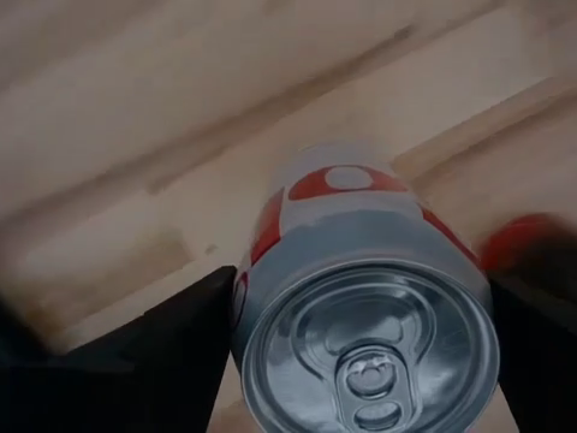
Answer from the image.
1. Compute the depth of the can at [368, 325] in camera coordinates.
8.4 cm
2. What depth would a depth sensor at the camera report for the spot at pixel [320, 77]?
18.3 cm
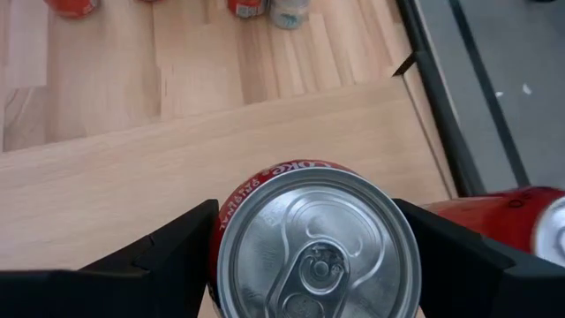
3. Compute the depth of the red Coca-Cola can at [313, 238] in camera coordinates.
7.4 cm
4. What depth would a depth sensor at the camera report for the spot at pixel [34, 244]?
19.4 cm
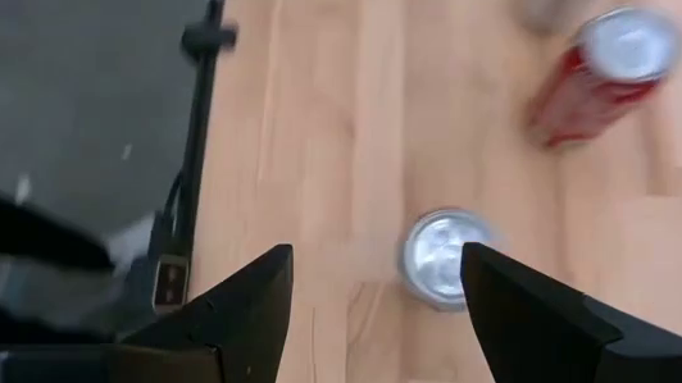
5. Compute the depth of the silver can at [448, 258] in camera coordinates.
24.3 cm
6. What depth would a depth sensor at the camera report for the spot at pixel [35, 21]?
158.2 cm
